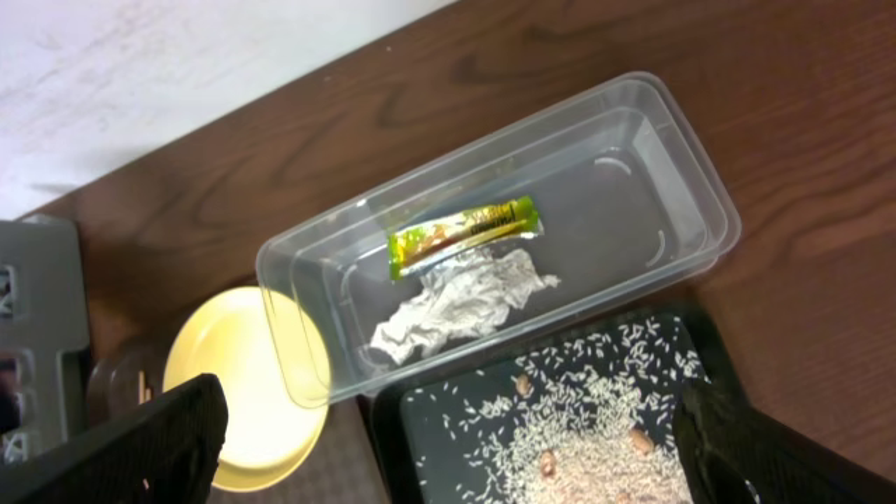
How far are the fingers' ends from the black tray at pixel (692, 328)? Report lengths in inches. Around 12.6 in.
